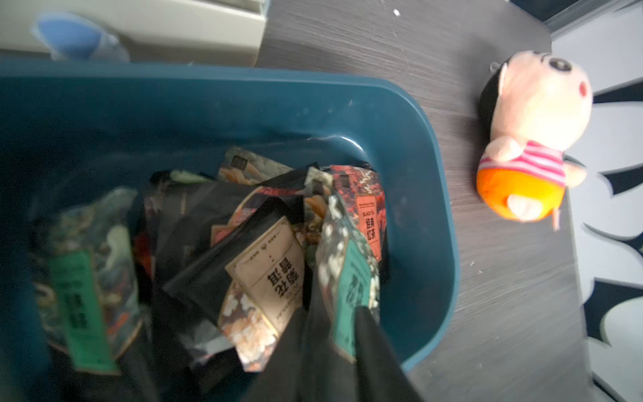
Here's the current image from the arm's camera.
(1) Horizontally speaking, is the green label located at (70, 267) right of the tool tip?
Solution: no
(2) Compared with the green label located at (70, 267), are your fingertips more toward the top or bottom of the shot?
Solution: bottom
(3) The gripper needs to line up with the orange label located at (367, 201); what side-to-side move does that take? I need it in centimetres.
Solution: right 2.9
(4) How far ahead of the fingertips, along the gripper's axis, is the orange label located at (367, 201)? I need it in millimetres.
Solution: 77
